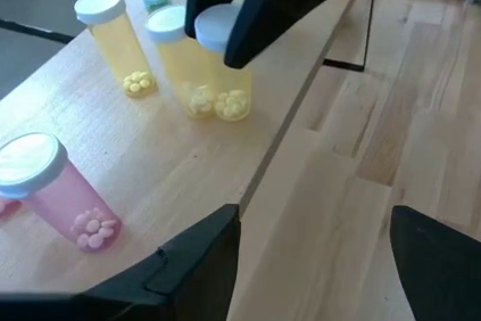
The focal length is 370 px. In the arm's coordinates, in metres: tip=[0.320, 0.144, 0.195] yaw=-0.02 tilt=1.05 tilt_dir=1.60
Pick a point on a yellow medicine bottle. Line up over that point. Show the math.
Yellow medicine bottle: at (100, 8)
Where the gripper would land: below the image
Offset right in the image ≈ -0.113 m
Offset up in the image ≈ 0.136 m
Image right, in the arm's axes = (cos(yaw), sin(yaw)) = (cos(-0.02), sin(-0.02)) = (1.000, -0.020)
Image up, in the arm's axes = (-sin(yaw), cos(yaw)) = (0.020, 1.000)
Move = offset right × image right + offset up × image up = -0.113 × (1.000, -0.020) + 0.136 × (0.020, 1.000) = (-0.110, 0.138) m
Goal = tip + move = (0.320, 0.144) + (-0.110, 0.138) = (0.210, 0.282) m
Length of the move = √((-0.110)² + 0.138²) = 0.176 m
Lined up already (within 0.02 m)? 0.176 ≥ 0.02, so no
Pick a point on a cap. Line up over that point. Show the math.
Cap: at (216, 18)
Where the gripper would land: below the image
Offset right in the image ≈ -0.040 m
Offset up in the image ≈ 0.094 m
Image right, in the arm's axes = (cos(yaw), sin(yaw)) = (cos(-0.02), sin(-0.02)) = (1.000, -0.020)
Image up, in the arm's axes = (-sin(yaw), cos(yaw)) = (0.020, 1.000)
Move = offset right × image right + offset up × image up = -0.040 × (1.000, -0.020) + 0.094 × (0.020, 1.000) = (-0.038, 0.095) m
Goal = tip + move = (0.320, 0.144) + (-0.038, 0.095) = (0.282, 0.239) m
Length of the move = √((-0.038)² + 0.095²) = 0.102 m
Lined up already (within 0.02 m)? 0.102 ≥ 0.02, so no
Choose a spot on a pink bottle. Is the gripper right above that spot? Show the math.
Pink bottle: at (32, 173)
Where the gripper would land: below the image
Offset right in the image ≈ -0.103 m
Offset up in the image ≈ 0.025 m
Image right, in the arm's axes = (cos(yaw), sin(yaw)) = (cos(-0.02), sin(-0.02)) = (1.000, -0.020)
Image up, in the arm's axes = (-sin(yaw), cos(yaw)) = (0.020, 1.000)
Move = offset right × image right + offset up × image up = -0.103 × (1.000, -0.020) + 0.025 × (0.020, 1.000) = (-0.102, 0.027) m
Goal = tip + move = (0.320, 0.144) + (-0.102, 0.027) = (0.218, 0.171) m
Length of the move = √((-0.102)² + 0.027²) = 0.106 m
Lined up (within 0.02 m)? 0.106 ≥ 0.02, so no
